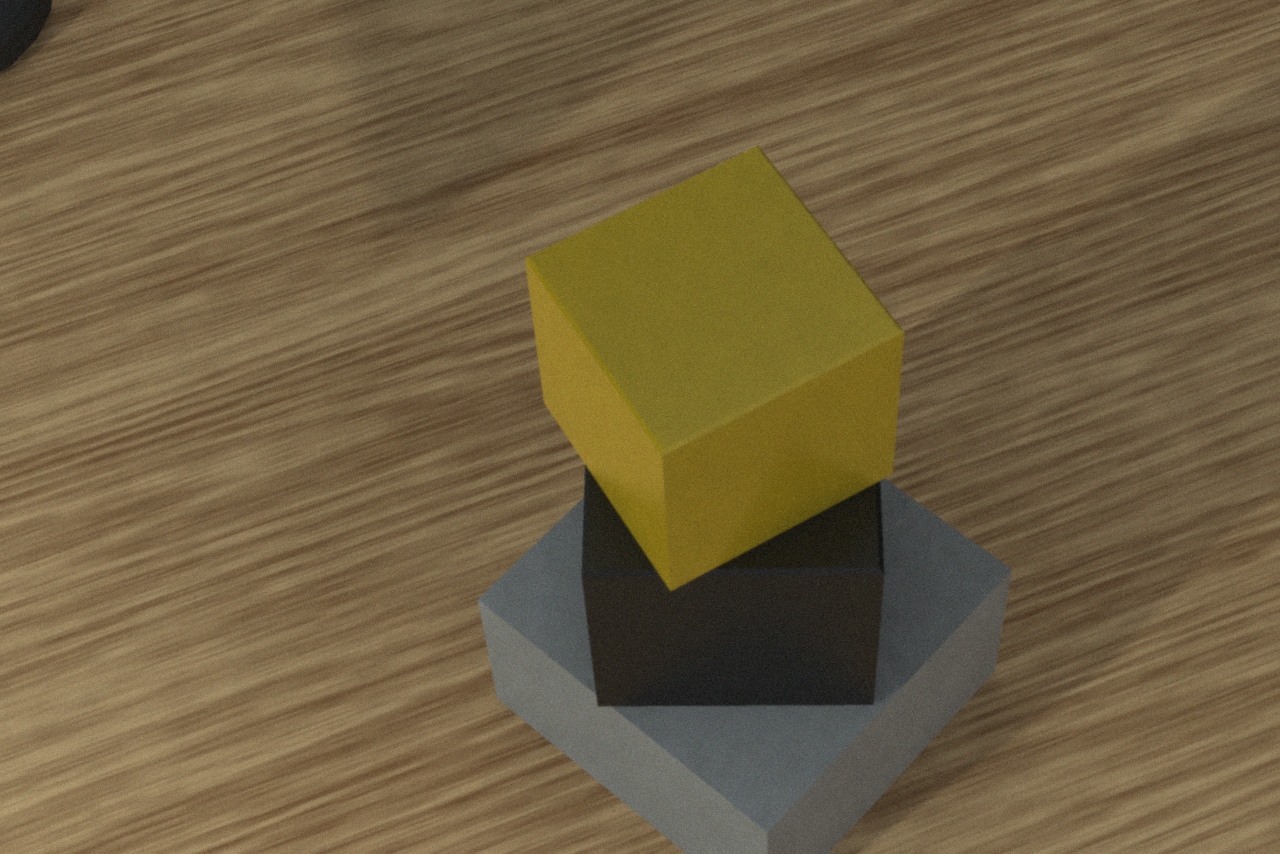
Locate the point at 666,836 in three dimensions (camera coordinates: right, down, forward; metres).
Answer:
(0.004, 0.068, 0.421)

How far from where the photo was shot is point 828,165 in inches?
19.55

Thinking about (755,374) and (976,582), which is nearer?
(755,374)

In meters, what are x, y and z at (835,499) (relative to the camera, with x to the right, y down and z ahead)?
(0.028, 0.010, 0.362)

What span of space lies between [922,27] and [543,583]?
0.17 metres

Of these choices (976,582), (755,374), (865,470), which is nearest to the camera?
(755,374)

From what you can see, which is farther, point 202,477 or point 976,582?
point 202,477

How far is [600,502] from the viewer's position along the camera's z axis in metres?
0.36

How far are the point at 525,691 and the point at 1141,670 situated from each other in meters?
0.11

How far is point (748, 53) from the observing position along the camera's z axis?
1.683 feet

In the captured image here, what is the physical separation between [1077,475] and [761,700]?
3.70 inches

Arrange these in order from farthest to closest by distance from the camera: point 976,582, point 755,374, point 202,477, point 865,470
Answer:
point 202,477, point 976,582, point 865,470, point 755,374

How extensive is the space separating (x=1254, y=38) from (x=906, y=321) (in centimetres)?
10.0

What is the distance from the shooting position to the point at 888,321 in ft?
1.10

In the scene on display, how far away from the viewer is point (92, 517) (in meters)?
0.46

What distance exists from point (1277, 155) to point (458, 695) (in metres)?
0.19

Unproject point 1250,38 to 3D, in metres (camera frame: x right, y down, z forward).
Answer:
(0.123, -0.078, 0.510)

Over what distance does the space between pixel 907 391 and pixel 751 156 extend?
0.12 m

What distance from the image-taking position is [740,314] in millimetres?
337

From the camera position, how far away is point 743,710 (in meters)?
0.39

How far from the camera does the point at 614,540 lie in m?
0.36

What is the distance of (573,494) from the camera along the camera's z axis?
0.46m

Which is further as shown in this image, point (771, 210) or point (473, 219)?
point (473, 219)
